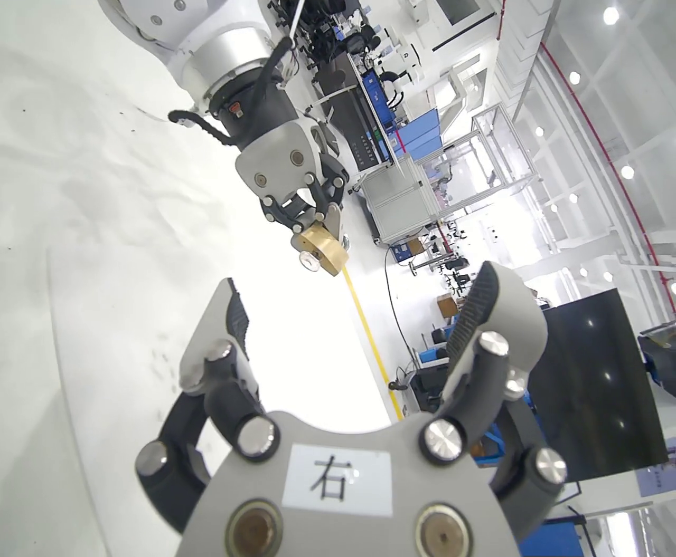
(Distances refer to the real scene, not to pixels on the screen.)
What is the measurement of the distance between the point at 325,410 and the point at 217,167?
42.0 centimetres

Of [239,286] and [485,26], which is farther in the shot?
[485,26]

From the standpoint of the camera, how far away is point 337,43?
3.804m

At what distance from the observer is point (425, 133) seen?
5439 millimetres

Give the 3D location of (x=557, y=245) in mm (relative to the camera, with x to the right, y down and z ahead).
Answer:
(4718, -491, 5628)

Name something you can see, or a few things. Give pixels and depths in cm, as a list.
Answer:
- padlock (324, 247): 24.7 cm

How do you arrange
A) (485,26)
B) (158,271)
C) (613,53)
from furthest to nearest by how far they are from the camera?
(485,26)
(613,53)
(158,271)

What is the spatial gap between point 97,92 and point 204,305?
27.8cm

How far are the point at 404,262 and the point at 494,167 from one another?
1995 mm

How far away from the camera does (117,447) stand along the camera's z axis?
0.178 m

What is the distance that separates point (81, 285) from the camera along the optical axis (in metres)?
0.197

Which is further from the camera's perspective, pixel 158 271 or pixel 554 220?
pixel 554 220

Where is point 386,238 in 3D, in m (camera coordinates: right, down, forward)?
(0.536, -0.376, 3.388)

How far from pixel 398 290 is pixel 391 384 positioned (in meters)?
1.634

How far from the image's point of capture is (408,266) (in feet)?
15.240

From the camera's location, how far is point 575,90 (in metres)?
4.341

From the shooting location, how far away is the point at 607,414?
64.75 inches

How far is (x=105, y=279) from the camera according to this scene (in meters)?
0.214
